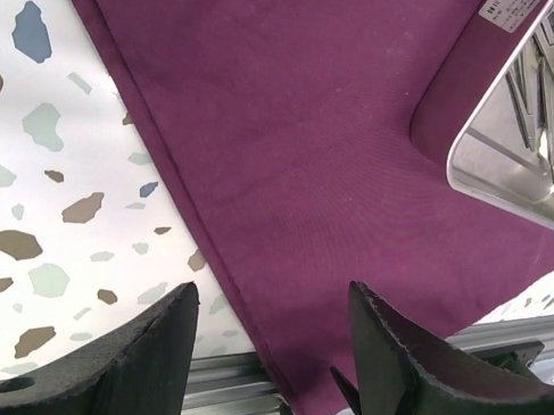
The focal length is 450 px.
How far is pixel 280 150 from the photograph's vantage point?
24.6 cm

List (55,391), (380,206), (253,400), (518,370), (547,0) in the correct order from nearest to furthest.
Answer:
(55,391), (547,0), (380,206), (253,400), (518,370)

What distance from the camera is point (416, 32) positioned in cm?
24.1

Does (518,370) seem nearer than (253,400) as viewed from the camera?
No

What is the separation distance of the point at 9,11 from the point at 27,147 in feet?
0.178

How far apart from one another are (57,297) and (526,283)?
18.60 inches

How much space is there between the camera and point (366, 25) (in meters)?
0.227

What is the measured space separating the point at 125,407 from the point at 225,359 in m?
0.263

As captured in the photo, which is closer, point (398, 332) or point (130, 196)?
point (398, 332)

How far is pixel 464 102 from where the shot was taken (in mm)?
239

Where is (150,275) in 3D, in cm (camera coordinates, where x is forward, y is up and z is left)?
(25.9, -3.9, 7.3)

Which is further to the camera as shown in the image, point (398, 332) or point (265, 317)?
point (265, 317)

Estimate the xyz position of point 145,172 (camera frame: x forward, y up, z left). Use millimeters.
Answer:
(222, 17, 65)

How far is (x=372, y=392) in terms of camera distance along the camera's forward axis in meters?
0.106

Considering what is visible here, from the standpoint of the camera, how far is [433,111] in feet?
0.847

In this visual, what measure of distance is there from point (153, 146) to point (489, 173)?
0.262 m

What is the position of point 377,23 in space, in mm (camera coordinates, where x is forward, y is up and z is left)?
(228, 96, -52)

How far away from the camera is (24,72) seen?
6.98 inches

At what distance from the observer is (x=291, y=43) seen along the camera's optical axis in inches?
8.46

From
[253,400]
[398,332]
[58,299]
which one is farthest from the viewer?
[253,400]

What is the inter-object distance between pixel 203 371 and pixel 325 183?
170 mm

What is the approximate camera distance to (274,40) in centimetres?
21.0

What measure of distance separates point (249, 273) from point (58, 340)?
0.383ft
